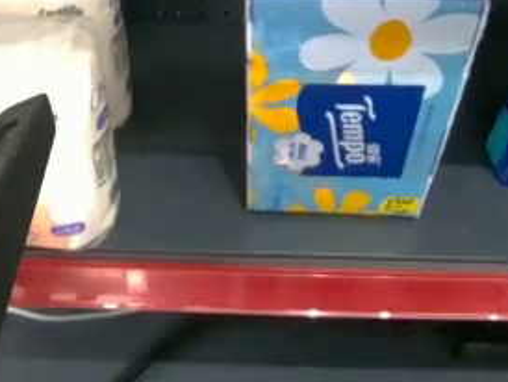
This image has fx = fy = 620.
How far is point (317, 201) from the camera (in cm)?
46.1
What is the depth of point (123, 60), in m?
0.512
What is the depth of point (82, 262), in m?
0.454
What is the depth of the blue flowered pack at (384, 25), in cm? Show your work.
Actual span ≈ 13.2 cm
Edges: (247, 25), (482, 25)
Span in pixels = 482 - 247 = 235 px
Distance from the camera = focal length × actual span / span in pixels = 620 × 13.2 / 235 = 34.8 cm
